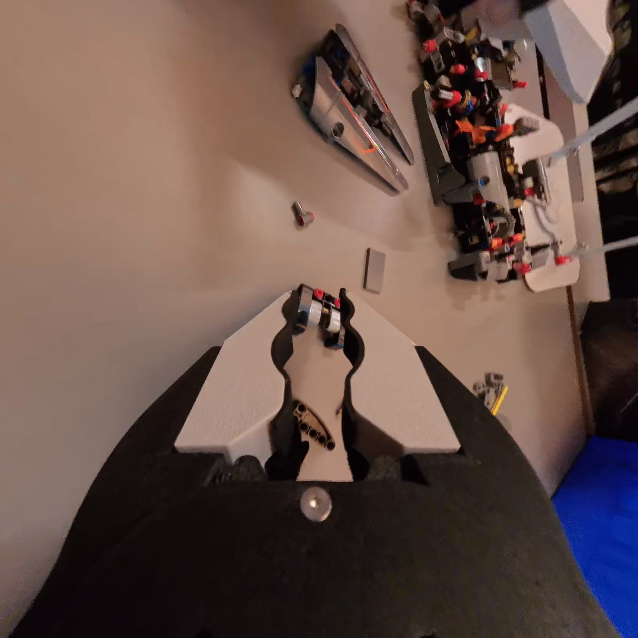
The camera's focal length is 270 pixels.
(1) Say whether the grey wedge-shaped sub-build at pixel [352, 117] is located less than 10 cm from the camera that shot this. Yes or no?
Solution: No
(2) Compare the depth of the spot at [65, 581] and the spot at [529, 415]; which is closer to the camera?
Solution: The spot at [65, 581]
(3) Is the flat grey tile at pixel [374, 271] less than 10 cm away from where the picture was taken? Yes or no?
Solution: No
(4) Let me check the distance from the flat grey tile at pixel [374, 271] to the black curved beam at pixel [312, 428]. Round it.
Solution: 12 cm
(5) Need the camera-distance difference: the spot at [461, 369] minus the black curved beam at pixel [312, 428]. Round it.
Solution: 9 cm
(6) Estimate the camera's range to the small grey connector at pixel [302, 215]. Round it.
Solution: 17 cm
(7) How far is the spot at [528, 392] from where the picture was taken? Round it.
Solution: 31 cm
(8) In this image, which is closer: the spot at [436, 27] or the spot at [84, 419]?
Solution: The spot at [84, 419]
